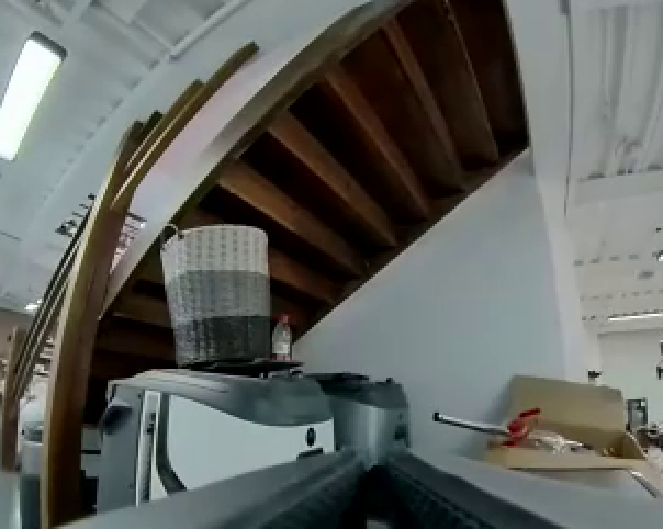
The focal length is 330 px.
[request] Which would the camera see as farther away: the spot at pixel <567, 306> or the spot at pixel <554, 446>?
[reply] The spot at pixel <567, 306>.
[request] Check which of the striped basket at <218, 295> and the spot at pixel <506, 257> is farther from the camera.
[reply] The spot at pixel <506, 257>.
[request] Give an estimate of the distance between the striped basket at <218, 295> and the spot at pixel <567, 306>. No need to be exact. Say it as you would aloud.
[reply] One thousand eight hundred twenty-six millimetres.
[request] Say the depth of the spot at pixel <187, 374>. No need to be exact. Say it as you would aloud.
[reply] Eight hundred fifty-four millimetres.
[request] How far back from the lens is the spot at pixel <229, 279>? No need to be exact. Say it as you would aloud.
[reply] One thousand ten millimetres.
